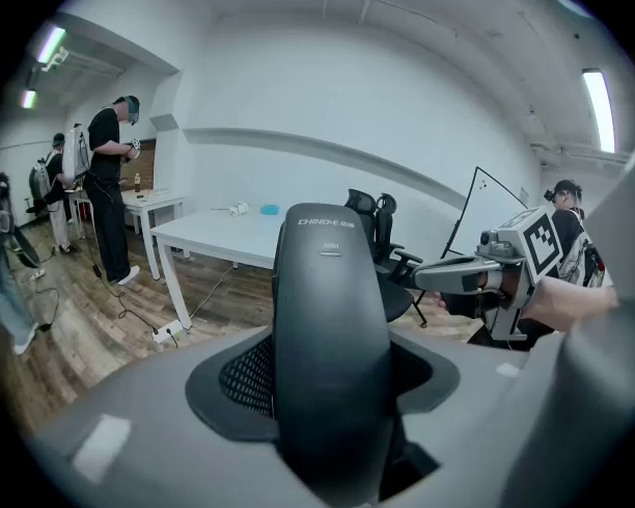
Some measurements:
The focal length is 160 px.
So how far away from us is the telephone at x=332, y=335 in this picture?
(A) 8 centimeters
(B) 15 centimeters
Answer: A
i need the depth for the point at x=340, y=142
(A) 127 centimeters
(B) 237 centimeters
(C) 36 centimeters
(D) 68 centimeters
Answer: A
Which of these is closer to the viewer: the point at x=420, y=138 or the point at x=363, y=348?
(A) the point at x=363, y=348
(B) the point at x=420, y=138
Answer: A
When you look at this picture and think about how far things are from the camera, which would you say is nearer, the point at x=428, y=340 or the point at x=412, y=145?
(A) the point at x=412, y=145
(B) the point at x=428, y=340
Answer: B
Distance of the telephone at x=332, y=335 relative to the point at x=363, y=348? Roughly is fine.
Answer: 2 centimeters.
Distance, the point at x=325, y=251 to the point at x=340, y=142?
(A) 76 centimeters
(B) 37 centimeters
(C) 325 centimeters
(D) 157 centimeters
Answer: D
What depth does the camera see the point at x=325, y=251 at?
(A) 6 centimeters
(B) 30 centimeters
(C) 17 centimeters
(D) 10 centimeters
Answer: D
